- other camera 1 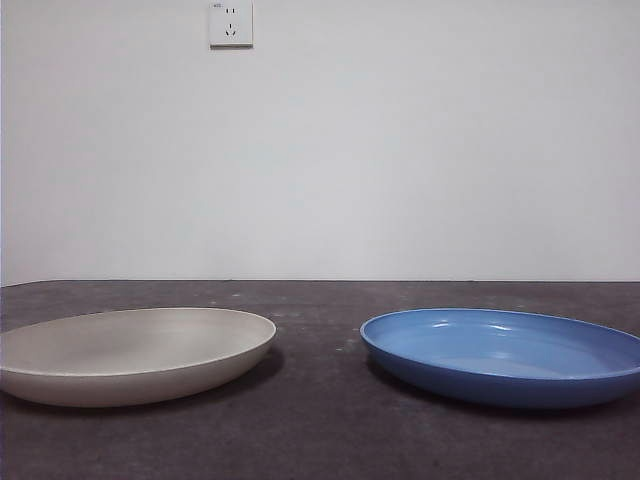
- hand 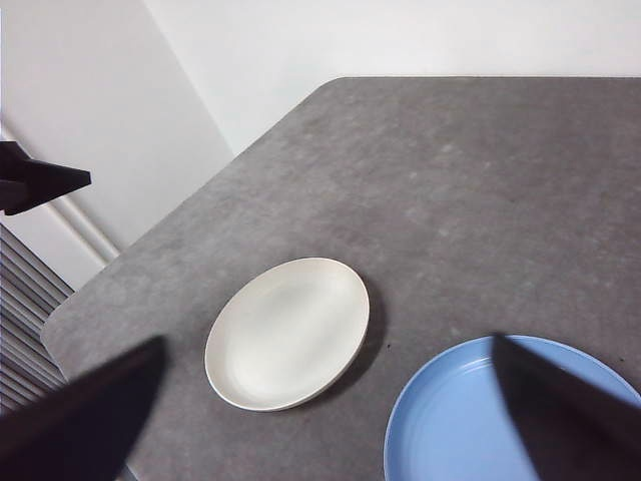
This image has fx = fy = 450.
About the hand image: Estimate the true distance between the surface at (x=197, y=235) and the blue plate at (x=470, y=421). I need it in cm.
52.9 cm
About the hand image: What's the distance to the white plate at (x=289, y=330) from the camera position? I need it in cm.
53.0 cm
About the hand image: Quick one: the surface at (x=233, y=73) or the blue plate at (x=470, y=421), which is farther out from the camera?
The surface at (x=233, y=73)
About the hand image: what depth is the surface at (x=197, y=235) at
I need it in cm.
75.4 cm
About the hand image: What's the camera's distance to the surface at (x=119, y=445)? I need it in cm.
10.1 cm
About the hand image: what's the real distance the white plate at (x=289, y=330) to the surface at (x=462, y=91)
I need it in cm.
52.2 cm
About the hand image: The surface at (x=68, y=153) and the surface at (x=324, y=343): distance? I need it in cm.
105.2 cm
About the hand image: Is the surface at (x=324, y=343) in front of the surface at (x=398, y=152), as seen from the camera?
Yes
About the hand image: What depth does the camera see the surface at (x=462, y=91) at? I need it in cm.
78.5 cm
